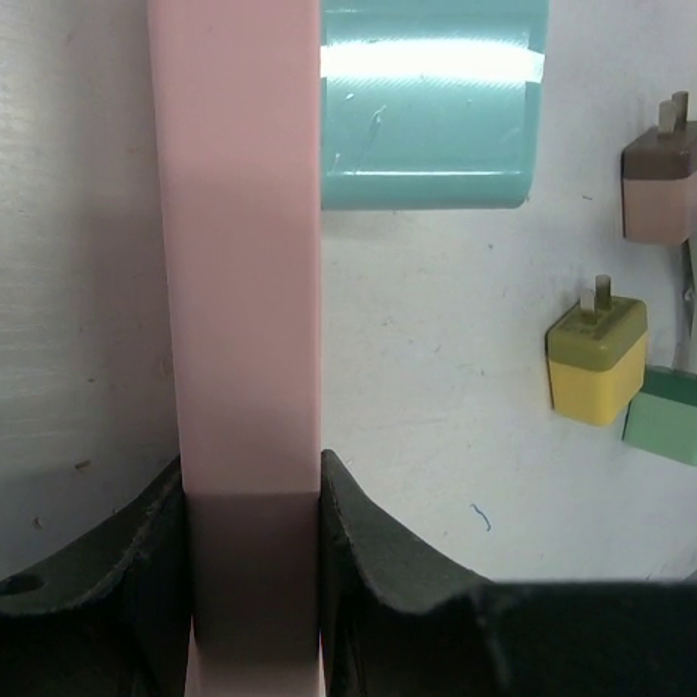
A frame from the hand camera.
If this photo were flipped left-to-right, would the teal plug at pixel (678, 414) be to the left or right of the pale pink power strip? -> left
Suppose the pale pink power strip got nudged directly away from the yellow plug at pixel (599, 342). Would it move to the left or right in the image? -> left
First claim: the yellow plug at pixel (599, 342) is closer to the camera than the pale pink power strip. Second claim: the pale pink power strip is closer to the camera than the yellow plug at pixel (599, 342). Which should be rejected, the second claim or the first claim? -> the first claim
If the picture loses rows of pixels from its bottom, does the yellow plug at pixel (599, 342) outlast the pale pink power strip? -> no
Would the test x < width / 2 evaluate to true for the teal plug at pixel (678, 414)? -> no
If the only one of the teal plug at pixel (678, 414) and the pale pink power strip left unmoved is the one nearest the lens, is the pale pink power strip left unmoved? -> yes
